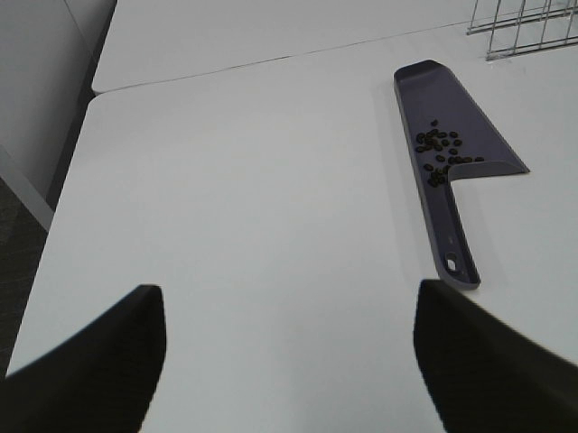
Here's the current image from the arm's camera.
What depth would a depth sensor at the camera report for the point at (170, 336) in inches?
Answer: About 15.8 inches.
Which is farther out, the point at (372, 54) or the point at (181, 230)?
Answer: The point at (372, 54).
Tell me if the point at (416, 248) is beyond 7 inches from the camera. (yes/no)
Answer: Yes.
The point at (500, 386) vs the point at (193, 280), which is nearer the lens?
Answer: The point at (500, 386).
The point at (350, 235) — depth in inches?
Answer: About 17.6 inches.
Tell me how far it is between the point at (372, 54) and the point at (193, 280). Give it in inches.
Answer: About 16.4 inches.
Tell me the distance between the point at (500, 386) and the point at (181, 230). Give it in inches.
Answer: About 17.0 inches.
